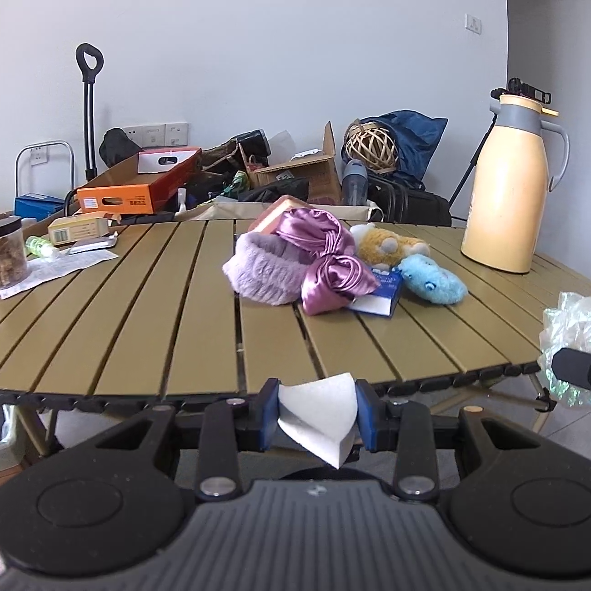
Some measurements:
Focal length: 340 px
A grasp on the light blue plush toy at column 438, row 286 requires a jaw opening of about 4.1 cm.
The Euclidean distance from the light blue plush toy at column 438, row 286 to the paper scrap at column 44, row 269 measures 56.6 cm.
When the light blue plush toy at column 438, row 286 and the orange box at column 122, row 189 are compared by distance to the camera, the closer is the light blue plush toy.
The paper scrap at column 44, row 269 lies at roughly 40.0 cm from the camera.
